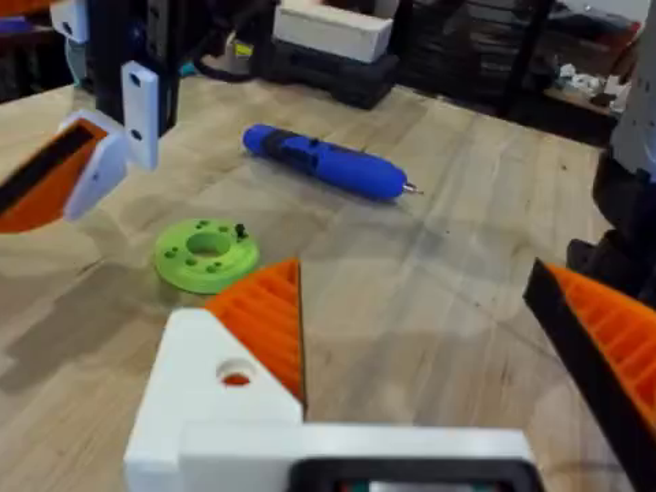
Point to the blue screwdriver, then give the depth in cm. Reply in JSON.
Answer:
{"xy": [324, 156], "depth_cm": 57.7}

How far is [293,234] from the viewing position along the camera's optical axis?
0.495 meters

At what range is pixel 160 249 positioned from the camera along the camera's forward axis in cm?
40.5

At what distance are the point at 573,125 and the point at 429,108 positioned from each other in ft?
3.427

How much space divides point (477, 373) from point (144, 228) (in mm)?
316

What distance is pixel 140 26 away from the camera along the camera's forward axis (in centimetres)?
25.2

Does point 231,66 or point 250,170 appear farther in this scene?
point 231,66

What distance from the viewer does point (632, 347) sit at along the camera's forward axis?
128 millimetres

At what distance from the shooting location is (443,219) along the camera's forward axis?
0.579 metres

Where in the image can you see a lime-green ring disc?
[205, 257]

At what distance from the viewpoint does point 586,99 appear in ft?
5.583

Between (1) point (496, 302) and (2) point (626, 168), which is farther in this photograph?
(1) point (496, 302)

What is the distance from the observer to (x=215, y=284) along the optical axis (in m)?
0.393

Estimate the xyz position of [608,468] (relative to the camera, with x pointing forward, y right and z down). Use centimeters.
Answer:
(33.9, 18.6, 14.7)

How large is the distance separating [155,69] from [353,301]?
0.246 metres

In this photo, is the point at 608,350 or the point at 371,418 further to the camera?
the point at 371,418

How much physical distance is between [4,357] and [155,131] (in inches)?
7.08

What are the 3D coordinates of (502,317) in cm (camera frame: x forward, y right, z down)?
(44.9, 15.3, 6.4)

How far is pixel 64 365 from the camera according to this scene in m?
0.319
